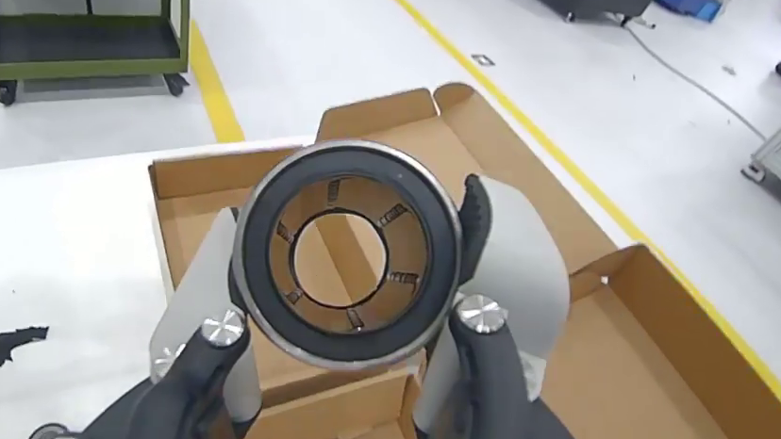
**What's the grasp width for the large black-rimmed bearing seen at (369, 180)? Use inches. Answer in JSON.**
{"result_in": 2.0}

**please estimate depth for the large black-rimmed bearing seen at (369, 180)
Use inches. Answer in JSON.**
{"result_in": 4.1}

